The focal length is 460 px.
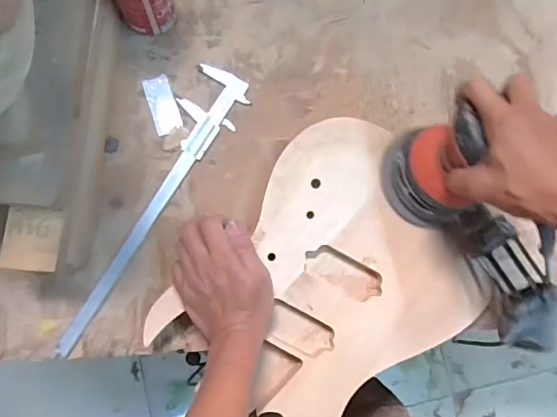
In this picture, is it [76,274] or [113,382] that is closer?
[76,274]

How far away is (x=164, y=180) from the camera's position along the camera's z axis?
22.45 inches

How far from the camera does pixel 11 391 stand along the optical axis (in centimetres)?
120.2

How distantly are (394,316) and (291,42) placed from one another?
0.367 m

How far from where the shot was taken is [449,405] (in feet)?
4.228

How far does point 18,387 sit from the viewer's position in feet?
3.948

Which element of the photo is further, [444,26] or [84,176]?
[444,26]

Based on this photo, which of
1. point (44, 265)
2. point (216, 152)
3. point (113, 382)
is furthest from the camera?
point (113, 382)

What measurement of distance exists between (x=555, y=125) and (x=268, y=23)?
1.216 ft

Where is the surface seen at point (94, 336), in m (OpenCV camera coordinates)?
(-0.217, 0.151, 0.548)

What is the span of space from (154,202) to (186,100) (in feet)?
0.438

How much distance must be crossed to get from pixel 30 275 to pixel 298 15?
467 millimetres

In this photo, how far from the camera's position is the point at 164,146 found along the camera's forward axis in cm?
57.6

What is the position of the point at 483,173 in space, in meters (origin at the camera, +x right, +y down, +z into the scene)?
(0.176, -0.030, 0.399)

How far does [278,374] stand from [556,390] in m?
1.121

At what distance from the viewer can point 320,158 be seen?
539 millimetres

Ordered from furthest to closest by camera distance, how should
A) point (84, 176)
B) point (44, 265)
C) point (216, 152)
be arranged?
point (216, 152) > point (84, 176) > point (44, 265)

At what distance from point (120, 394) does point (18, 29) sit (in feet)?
3.737

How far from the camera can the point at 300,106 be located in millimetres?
597

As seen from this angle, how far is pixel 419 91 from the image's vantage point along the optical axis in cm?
60.5

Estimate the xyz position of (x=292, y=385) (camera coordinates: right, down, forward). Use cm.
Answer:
(1.5, 19.4, 50.6)

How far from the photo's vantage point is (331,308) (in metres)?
0.522

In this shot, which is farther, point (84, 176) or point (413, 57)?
point (413, 57)
